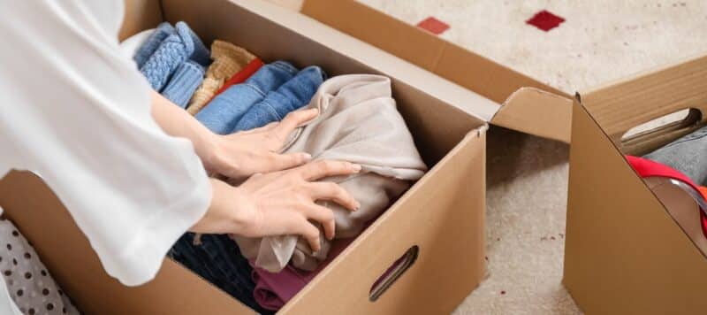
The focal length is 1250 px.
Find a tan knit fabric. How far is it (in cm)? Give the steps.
Position in the image: (219, 72)
Endpoints: (189, 112), (238, 47)
Span in the image = √((238 - 189)² + (112 - 47)²) = 81 px
Physical span ≈ 11.0 cm
Depth = focal length × physical span / span in the image = 1250 × 11.0 / 81 = 169.8 cm
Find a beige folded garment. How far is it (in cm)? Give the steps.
Position in the image: (354, 142)
Endpoints: (277, 271), (390, 81)
Span in the image = √((390 - 277)² + (271 - 81)²) = 221 px
Physical span ≈ 26.1 cm
Depth = focal length × physical span / span in the image = 1250 × 26.1 / 221 = 147.6 cm
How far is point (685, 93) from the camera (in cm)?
150.0
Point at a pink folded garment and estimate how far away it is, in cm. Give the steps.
Position in the image: (288, 280)
Endpoints: (255, 299), (354, 238)
Span in the image = √((354 - 255)² + (299 - 238)²) = 116 px
Physical span ≈ 13.2 cm
Depth = focal length × physical span / span in the image = 1250 × 13.2 / 116 = 142.2 cm
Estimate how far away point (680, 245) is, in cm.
131.5
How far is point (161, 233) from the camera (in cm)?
108.1
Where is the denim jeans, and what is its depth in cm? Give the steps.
Position in the image: (244, 97)
Endpoints: (204, 125), (291, 65)
Span in the image = √((291 - 204)² + (125 - 65)²) = 106 px
Physical span ≈ 13.4 cm
Depth = focal length × physical span / span in the image = 1250 × 13.4 / 106 = 158.0 cm
